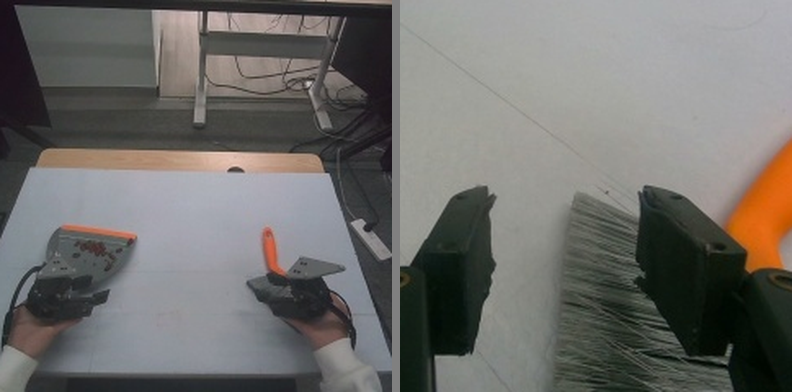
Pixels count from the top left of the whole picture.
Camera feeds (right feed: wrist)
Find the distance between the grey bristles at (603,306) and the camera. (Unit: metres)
Depth: 0.14 m.
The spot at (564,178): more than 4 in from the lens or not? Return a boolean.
True
